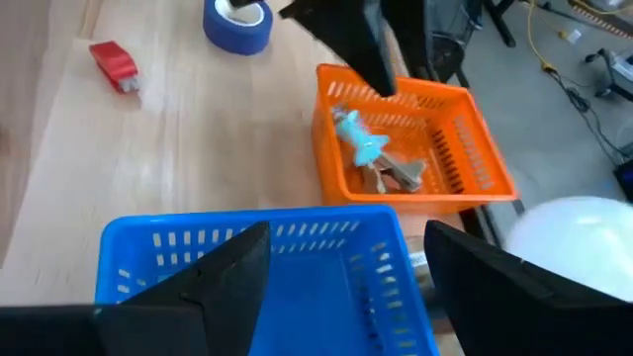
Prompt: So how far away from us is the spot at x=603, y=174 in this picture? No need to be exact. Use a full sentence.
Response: Looking through the camera, the spot at x=603, y=174 is about 2144 millimetres away.

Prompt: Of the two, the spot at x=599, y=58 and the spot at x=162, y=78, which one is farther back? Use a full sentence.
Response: Checking the spot at x=599, y=58 against the spot at x=162, y=78, the farther from the camera turns out to be the spot at x=599, y=58.

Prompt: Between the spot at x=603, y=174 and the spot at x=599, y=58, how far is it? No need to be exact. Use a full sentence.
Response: Measured in 3D, the distance from the spot at x=599, y=58 to the spot at x=603, y=174 is 1627 millimetres.

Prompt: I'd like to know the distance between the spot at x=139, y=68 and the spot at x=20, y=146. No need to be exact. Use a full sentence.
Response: The real-world distance between the spot at x=139, y=68 and the spot at x=20, y=146 is approximately 97 millimetres.

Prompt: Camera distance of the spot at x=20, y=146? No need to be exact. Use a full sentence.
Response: The depth of the spot at x=20, y=146 is 194 millimetres.

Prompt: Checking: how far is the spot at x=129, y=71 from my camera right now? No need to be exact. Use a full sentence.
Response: The distance between the camera and the spot at x=129, y=71 comes out to 225 millimetres.

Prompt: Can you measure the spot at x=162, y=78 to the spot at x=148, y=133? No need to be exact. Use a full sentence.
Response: A string stretched from the spot at x=162, y=78 to the spot at x=148, y=133 would measure 55 millimetres.

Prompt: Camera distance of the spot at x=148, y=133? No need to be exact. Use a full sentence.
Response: Relative to the camera, the spot at x=148, y=133 sits at a depth of 227 millimetres.

